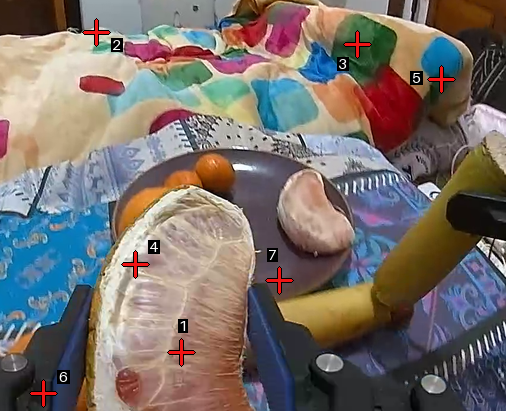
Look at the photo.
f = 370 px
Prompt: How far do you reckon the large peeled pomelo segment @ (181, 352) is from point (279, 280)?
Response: 6.5 inches

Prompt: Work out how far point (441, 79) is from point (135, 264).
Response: 27.6 inches

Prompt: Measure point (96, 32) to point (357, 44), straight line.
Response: 26.3 inches

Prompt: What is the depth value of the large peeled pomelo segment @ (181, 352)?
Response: 3.7 inches

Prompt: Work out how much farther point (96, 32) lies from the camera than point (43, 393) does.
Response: 30.5 inches

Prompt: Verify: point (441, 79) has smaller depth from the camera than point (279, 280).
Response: no

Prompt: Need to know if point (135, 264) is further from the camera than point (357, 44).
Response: no

